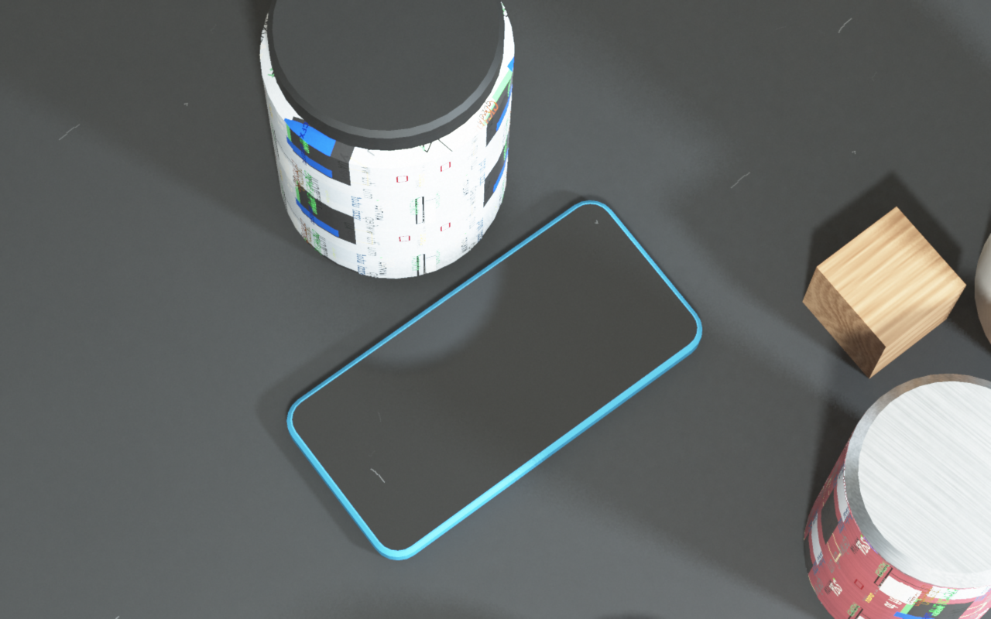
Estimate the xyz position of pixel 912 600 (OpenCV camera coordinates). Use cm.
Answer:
(14.1, 9.8, 86.4)

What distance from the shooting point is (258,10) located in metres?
1.02

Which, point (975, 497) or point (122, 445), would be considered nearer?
point (975, 497)

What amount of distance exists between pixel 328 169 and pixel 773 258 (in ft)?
0.65

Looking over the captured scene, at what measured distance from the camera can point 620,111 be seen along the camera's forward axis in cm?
100.7

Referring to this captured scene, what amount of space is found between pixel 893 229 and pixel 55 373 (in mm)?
320

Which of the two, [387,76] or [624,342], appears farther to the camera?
[624,342]

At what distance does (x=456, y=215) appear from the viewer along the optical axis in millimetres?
933

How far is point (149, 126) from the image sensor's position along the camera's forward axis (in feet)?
3.28

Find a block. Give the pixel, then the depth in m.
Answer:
[882, 292], 0.943 m

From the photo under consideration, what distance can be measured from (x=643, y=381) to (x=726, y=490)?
0.169 ft

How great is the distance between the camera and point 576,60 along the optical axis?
3.326ft

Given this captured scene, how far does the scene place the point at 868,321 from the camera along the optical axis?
0.94 meters

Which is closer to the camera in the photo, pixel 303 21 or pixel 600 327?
pixel 303 21

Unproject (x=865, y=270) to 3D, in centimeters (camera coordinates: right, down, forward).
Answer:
(13.7, -1.4, 94.5)

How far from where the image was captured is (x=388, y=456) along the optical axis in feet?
3.12

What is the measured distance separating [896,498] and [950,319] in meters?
0.15

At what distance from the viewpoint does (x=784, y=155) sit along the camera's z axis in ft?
3.29
